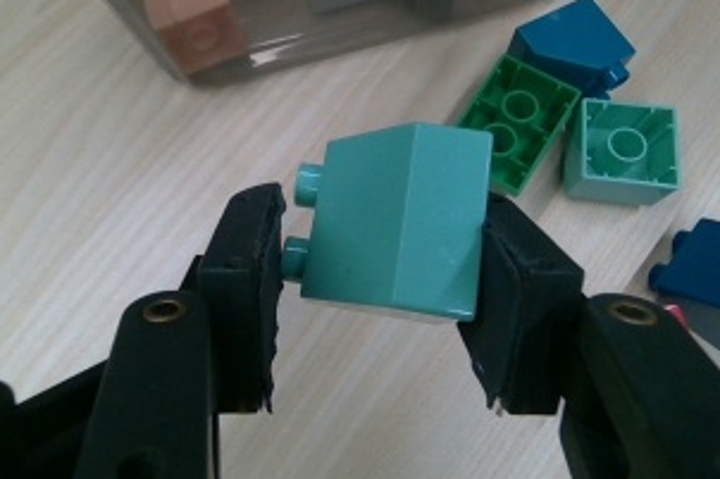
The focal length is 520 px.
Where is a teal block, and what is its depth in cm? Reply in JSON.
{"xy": [621, 158], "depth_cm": 17.9}
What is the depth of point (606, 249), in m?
0.190
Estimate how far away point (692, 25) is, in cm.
21.8
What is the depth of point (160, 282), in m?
0.201
